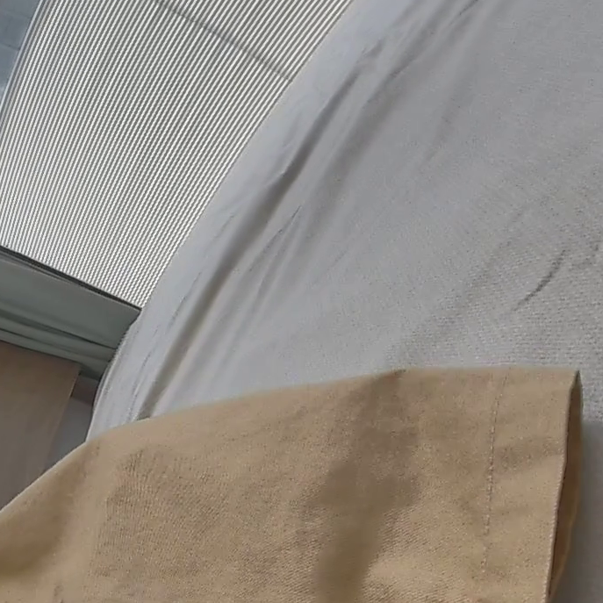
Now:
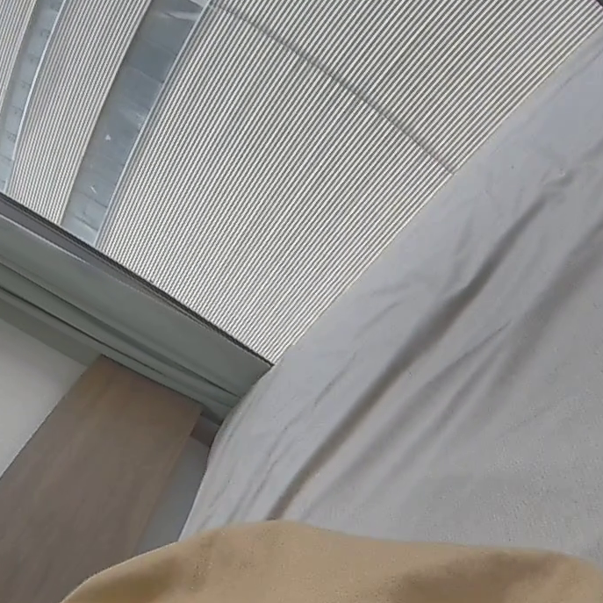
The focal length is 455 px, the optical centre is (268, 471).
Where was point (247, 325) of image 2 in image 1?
[111, 273]
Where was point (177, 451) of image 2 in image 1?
[59, 414]
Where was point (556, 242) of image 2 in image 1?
[362, 104]
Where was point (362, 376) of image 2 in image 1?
[204, 288]
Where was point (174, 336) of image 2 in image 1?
[37, 297]
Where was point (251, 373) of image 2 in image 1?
[124, 322]
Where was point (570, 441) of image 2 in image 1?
[361, 271]
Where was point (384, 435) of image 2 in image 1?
[215, 334]
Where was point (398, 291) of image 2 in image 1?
[237, 201]
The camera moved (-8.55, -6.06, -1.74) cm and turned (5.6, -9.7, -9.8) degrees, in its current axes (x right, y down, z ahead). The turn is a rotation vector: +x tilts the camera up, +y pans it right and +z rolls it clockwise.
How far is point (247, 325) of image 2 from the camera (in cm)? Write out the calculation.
In image 1: (111, 273)
Lens distortion: too large to triangulate
Depth ≈ 137.1 cm
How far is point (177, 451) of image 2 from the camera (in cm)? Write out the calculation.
In image 1: (59, 414)
Lens distortion: too large to triangulate
Depth ≈ 137.7 cm
